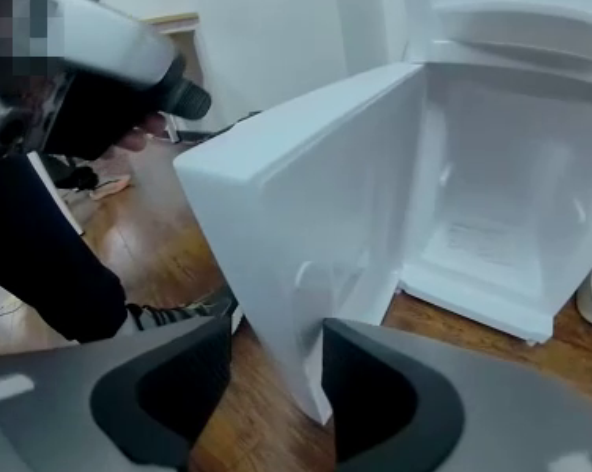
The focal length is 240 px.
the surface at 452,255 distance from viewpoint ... 0.386 m.
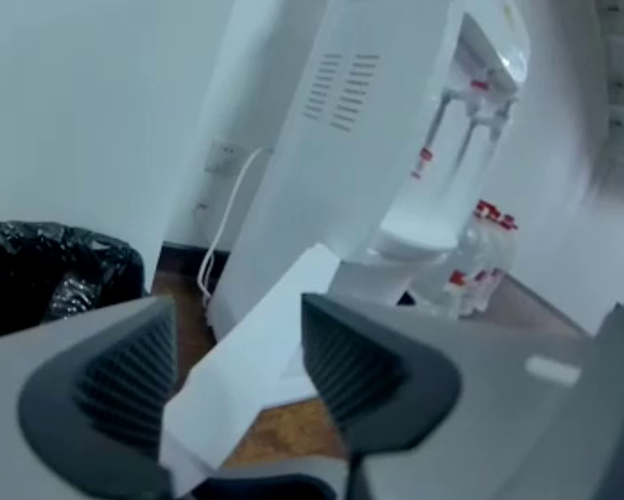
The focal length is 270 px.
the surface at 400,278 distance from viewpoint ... 0.571 m.
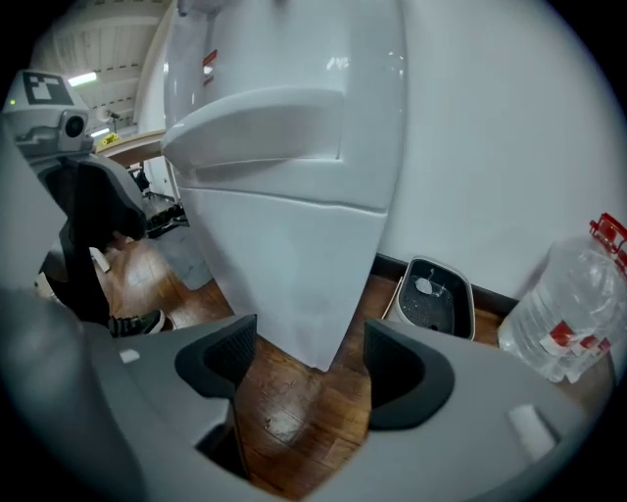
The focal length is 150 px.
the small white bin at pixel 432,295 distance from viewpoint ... 0.310 m.
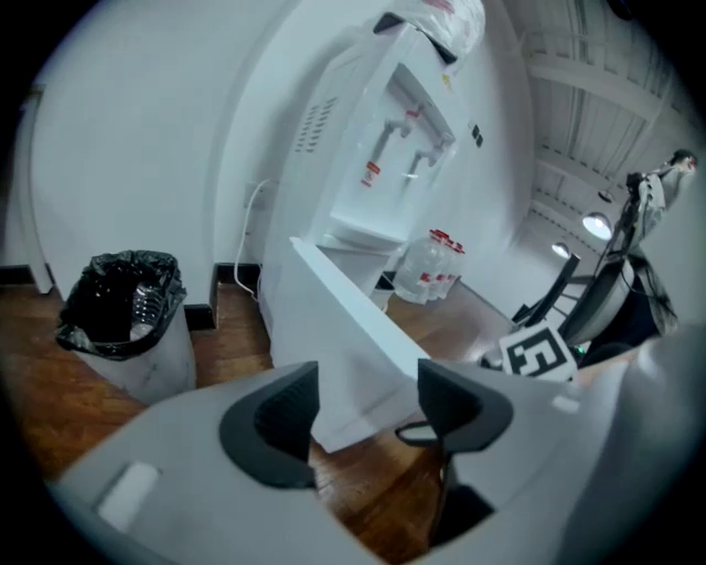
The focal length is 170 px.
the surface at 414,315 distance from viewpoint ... 1.023 m.
